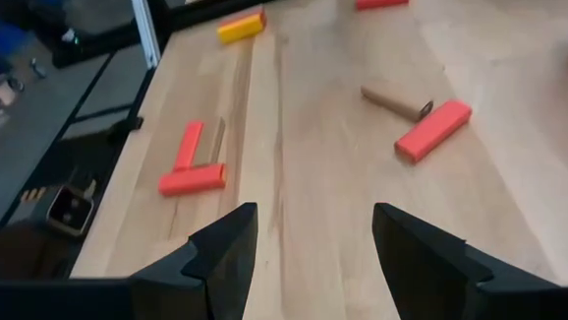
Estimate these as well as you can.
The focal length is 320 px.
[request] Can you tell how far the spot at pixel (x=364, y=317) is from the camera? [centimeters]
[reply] ~22.1 cm
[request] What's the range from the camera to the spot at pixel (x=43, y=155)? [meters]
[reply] ~2.093 m
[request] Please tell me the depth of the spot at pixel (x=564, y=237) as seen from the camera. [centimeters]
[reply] ~21.3 cm
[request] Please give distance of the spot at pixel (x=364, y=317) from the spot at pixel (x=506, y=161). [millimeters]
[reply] ~173 mm
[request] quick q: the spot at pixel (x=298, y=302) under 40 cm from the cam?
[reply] yes
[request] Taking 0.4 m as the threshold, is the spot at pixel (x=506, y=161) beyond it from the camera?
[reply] no
